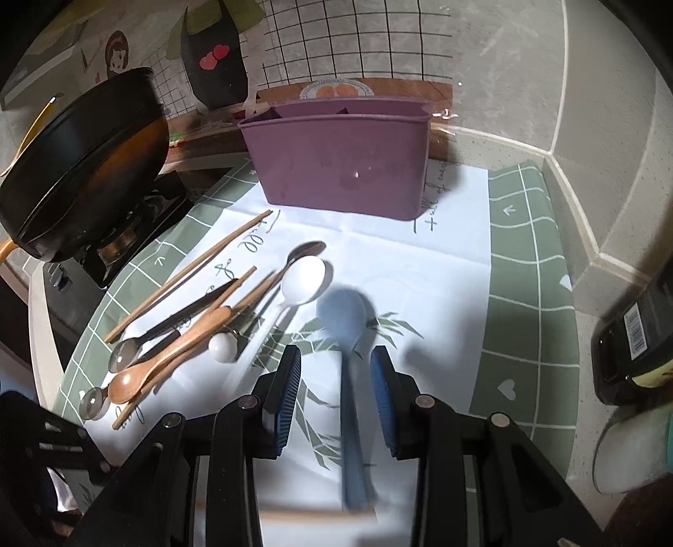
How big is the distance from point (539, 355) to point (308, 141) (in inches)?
10.00

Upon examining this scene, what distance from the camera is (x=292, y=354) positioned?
0.110 m

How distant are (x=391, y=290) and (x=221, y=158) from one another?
17.31 inches

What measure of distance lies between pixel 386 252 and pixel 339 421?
0.142 m

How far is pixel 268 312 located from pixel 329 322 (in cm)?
5.2

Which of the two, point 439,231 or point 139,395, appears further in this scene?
point 439,231

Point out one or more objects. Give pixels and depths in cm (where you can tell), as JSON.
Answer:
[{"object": "black pan", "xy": [80, 159]}, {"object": "wooden spoon", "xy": [129, 383], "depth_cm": 15.0}, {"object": "white spoon", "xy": [303, 280], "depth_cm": 21.1}, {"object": "purple utensil holder", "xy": [341, 164], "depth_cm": 21.4}, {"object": "blue rice paddle", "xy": [343, 316], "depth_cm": 18.0}, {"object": "green-and-white mat", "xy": [525, 269], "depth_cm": 18.2}]

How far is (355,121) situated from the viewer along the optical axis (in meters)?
0.175

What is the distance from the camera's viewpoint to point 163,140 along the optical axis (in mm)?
248

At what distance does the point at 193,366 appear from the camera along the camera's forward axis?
17.3 cm

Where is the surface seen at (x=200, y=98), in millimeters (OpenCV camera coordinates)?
(-275, -377, 367)

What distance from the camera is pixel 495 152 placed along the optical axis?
25.7 centimetres

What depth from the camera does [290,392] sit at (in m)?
0.092

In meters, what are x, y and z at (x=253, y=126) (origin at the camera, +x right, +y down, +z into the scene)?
(-0.079, -0.153, 0.207)

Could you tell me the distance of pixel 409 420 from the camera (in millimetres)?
72

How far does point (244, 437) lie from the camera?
2.48 inches

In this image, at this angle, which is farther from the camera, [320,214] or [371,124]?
[320,214]

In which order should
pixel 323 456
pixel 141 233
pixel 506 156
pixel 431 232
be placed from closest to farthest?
1. pixel 323 456
2. pixel 431 232
3. pixel 506 156
4. pixel 141 233
